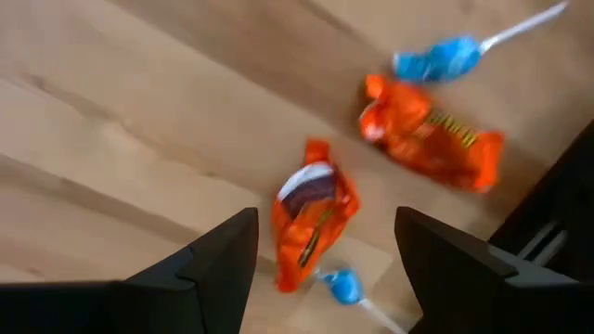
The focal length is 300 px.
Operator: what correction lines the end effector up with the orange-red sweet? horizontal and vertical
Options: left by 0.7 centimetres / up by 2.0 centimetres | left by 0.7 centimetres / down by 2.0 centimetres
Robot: left by 0.7 centimetres / down by 2.0 centimetres
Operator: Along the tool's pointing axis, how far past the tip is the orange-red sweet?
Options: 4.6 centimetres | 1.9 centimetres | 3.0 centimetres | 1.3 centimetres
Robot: 3.0 centimetres
